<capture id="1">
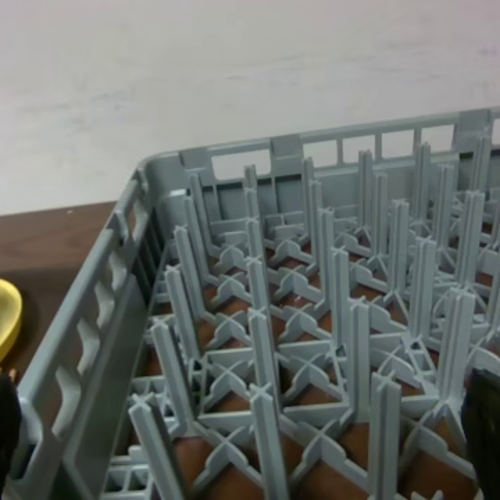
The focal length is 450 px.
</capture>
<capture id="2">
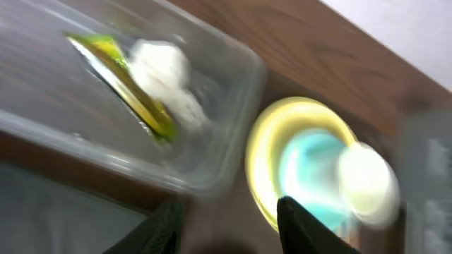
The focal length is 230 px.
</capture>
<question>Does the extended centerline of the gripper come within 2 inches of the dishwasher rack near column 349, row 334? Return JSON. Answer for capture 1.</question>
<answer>{"answer": false}</answer>
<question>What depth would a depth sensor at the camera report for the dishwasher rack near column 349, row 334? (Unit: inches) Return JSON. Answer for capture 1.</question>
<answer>{"answer_in": 9.8}</answer>
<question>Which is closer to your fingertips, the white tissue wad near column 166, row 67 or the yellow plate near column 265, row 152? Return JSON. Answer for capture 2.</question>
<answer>{"answer": "white tissue wad"}</answer>
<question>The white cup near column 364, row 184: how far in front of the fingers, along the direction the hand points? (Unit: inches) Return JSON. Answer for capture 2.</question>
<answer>{"answer_in": 4.8}</answer>
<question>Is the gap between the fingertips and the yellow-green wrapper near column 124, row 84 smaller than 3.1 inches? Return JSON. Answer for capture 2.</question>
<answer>{"answer": false}</answer>
